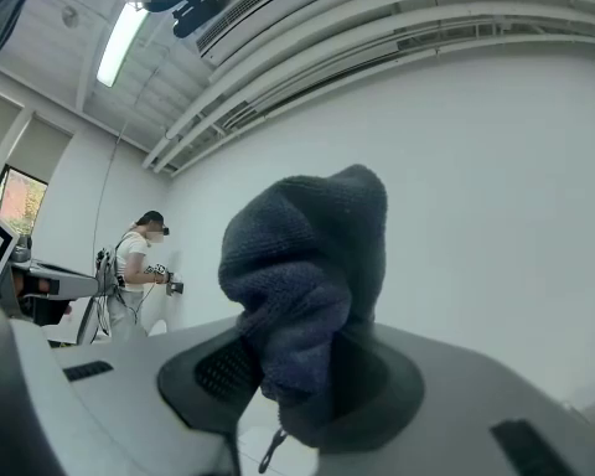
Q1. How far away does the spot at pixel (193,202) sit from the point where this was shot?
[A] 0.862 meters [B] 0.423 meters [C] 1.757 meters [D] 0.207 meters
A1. C

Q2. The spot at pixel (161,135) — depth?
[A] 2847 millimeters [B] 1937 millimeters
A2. B

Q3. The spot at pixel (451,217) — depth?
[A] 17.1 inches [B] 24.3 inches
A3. B

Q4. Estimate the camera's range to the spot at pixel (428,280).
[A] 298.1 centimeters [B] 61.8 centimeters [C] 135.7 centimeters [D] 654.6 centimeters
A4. B

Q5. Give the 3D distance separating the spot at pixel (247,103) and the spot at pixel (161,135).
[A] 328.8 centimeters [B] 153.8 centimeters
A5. B

